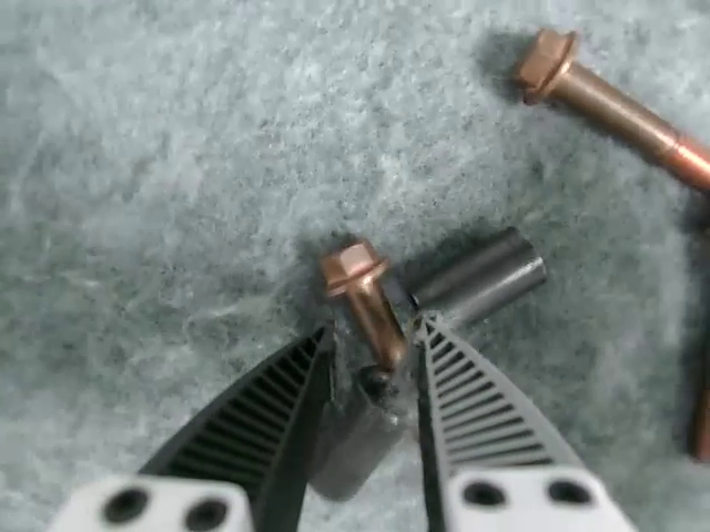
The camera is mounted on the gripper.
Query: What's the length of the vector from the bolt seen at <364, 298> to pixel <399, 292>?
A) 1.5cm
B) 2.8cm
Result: A) 1.5cm
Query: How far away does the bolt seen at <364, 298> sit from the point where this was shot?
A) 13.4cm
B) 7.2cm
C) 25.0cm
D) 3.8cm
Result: A) 13.4cm
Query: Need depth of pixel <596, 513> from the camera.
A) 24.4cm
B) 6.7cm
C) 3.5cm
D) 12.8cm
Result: B) 6.7cm
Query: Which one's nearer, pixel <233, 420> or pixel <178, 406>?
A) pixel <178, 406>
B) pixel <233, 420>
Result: B) pixel <233, 420>
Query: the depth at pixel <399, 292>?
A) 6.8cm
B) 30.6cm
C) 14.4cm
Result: C) 14.4cm
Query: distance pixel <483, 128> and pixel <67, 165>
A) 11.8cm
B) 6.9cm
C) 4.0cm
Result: A) 11.8cm
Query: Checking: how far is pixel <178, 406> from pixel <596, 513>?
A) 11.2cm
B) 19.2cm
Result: A) 11.2cm
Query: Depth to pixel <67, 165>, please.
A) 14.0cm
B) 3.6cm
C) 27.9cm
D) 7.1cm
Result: A) 14.0cm
